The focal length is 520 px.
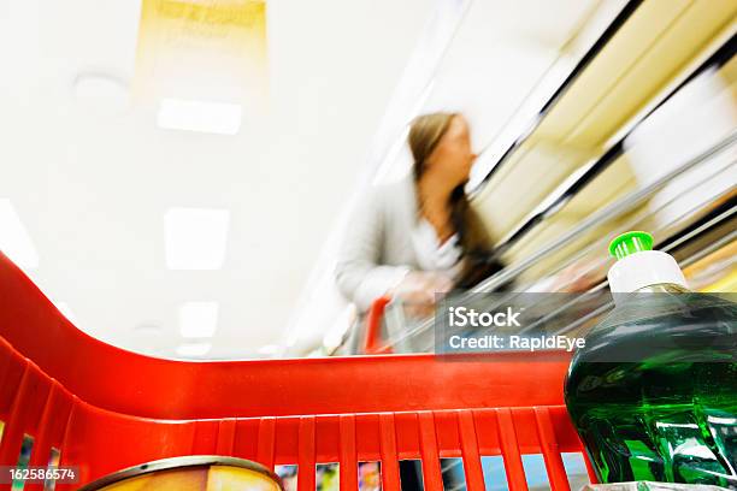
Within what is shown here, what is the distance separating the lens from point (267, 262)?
443cm

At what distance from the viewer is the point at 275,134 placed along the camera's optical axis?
310 centimetres

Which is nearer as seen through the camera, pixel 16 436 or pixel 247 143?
pixel 16 436

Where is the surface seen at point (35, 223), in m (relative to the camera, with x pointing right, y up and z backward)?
(-2.47, 0.17, -3.89)

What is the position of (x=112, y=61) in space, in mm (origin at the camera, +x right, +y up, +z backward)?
(-1271, 912, -2607)

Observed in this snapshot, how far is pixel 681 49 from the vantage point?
3.55 ft

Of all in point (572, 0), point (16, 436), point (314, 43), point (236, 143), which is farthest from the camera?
point (236, 143)

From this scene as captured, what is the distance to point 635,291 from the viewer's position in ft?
1.98

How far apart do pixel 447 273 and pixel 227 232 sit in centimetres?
276

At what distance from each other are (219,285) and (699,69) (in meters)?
4.48

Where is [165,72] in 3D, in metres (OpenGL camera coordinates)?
(-0.79, 0.68, -2.05)

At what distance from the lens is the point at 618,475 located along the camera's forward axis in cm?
62

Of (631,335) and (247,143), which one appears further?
(247,143)

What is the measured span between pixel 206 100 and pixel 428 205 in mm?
1539

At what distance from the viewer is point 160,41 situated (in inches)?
72.7

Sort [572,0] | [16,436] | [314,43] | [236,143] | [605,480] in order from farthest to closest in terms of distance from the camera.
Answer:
[236,143] → [314,43] → [572,0] → [605,480] → [16,436]

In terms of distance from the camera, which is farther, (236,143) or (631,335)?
(236,143)

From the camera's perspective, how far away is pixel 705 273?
0.92 meters

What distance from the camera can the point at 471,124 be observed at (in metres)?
2.18

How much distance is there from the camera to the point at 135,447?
0.67 metres

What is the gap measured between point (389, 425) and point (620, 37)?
1.03m

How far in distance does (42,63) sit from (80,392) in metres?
2.64

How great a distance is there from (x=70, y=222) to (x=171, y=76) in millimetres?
2296
